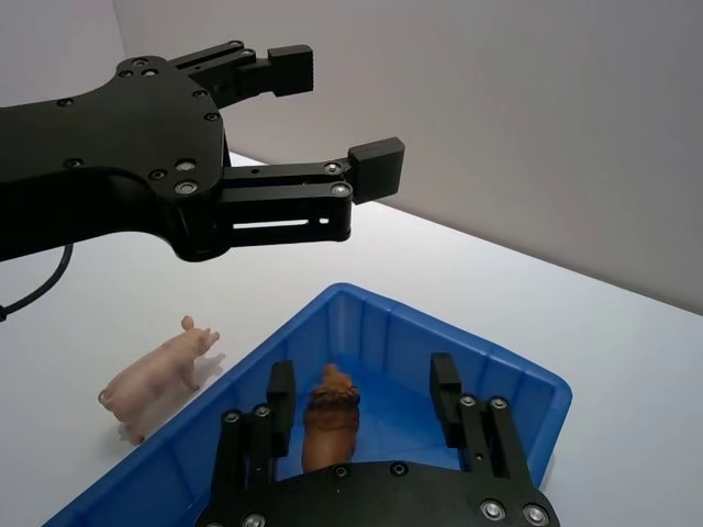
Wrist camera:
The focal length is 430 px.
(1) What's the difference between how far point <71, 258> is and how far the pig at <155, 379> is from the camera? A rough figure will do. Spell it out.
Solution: Eighteen centimetres
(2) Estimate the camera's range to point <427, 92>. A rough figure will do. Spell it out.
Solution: Forty-nine centimetres
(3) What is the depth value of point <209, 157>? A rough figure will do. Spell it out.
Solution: Thirteen centimetres
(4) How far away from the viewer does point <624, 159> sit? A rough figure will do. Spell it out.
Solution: Forty centimetres
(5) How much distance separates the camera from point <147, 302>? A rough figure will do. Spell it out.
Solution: Forty-three centimetres
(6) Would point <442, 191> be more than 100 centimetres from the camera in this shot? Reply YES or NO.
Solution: NO
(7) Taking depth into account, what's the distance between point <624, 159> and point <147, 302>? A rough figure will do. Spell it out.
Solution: Forty-eight centimetres
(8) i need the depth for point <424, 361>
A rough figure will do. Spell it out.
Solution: Thirty-two centimetres
